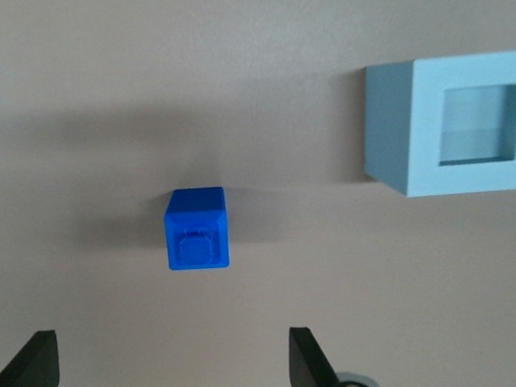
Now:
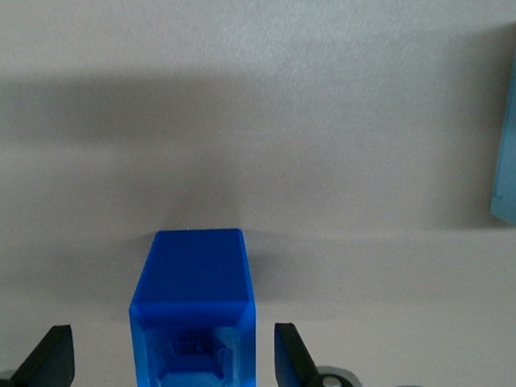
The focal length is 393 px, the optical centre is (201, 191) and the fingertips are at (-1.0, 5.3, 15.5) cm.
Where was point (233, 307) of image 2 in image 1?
[215, 212]
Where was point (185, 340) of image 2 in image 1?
[192, 229]
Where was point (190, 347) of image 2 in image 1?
[194, 231]
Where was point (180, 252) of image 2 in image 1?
[187, 197]
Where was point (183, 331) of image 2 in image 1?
[191, 225]
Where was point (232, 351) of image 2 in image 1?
[215, 236]
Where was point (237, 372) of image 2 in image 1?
[218, 249]
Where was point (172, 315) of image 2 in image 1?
[185, 218]
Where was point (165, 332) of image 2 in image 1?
[182, 227]
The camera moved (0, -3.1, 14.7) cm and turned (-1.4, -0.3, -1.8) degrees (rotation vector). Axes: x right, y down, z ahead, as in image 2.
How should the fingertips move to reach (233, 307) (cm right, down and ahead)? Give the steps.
Same point in image 1: (215, 212)
Lens distortion: small
With the camera's turn undone = (215, 212) rotated by (1.4, 0.3, 1.8) degrees = (217, 203)
Parallax in y = 203 - 307 = -104 px
Pixels from centre = 203 - 191 = 12 px
Depth = (focal length * move down - pixels from centre * move ahead) / parallax = (393 * (-3.1) - 12 * 14.7) / (-104) = (-1218.3 - 176.4) / (-104) = -1394.7 / (-104) = 13.4 cm
Right of the camera = (x - centre x) * depth / focal length = (233 - 201) * 13.4 / 393 = 1.1 cm
Down from the camera = (y - centre y) * depth / focal length = (307 - 191) * 13.4 / 393 = 4.0 cm
From the fingertips = (right, down, depth) - fingertips = (1.1, 4.0, 13.4) - (-1.0, 5.3, 15.5) = (2.1, -1.3, -2.1) cm
Between the fingers? maybe
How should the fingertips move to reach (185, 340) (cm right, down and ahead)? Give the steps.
Same point in image 1: (192, 229)
Lens distortion: small
With the camera's turn undone = (192, 229) rotated by (1.4, 0.3, 1.8) degrees = (193, 219)
Parallax in y = 219 - 340 = -121 px
Pixels from centre = 219 - 191 = 28 px
Depth = (focal length * move down - pixels from centre * move ahead) / parallax = (393 * (-3.1) - 28 * 14.7) / (-121) = (-1218.3 - 411.6) / (-121) = -1629.9 / (-121) = 13.5 cm
Right of the camera = (x - centre x) * depth / focal length = (185 - 201) * 13.5 / 393 = -0.5 cm
Down from the camera = (y - centre y) * depth / focal length = (340 - 191) * 13.5 / 393 = 5.1 cm
From the fingertips = (right, down, depth) - fingertips = (-0.5, 5.1, 13.5) - (-1.0, 5.3, 15.5) = (0.5, -0.2, -2.0) cm
Between the fingers? yes
